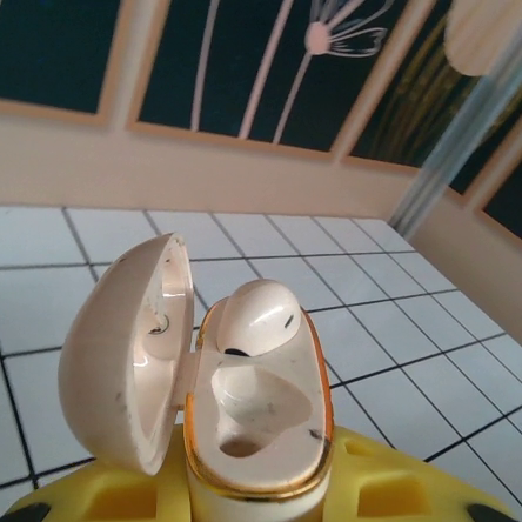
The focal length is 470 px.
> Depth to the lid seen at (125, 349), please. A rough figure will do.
6 centimetres.
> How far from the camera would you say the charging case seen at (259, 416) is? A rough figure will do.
8 centimetres.
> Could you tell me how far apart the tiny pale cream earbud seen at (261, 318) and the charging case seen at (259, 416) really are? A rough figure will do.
2 centimetres.
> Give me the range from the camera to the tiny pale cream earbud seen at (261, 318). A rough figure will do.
9 centimetres.
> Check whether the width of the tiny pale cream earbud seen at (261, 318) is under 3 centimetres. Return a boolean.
True
